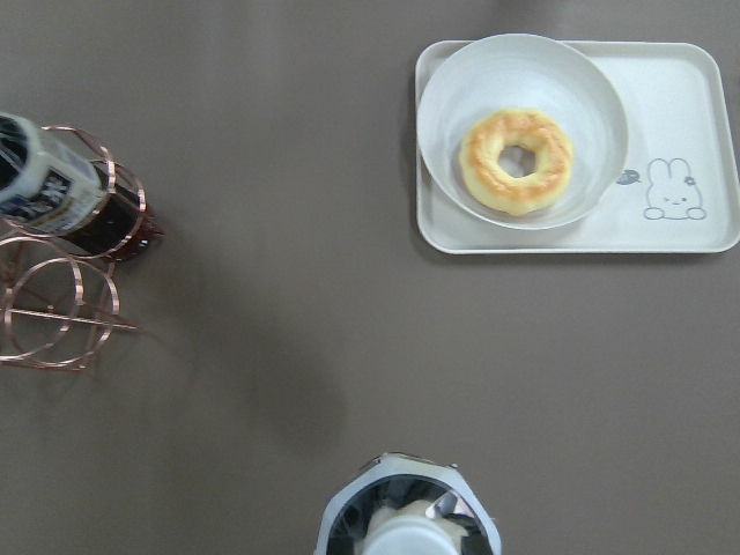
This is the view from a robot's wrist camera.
**How far off is the surface at 729,101 from whoever took this picture? In cm, please. Answer in a sentence.**
It's 54.2 centimetres away.

**What's the camera's distance to the surface at 143,81? In cm, please. Answer in a sentence.**
That's 52.8 centimetres.

**What's the range from the camera to the surface at 90,353? In cm, please. Tell me briefly.**
Roughly 46.5 centimetres from the viewpoint.

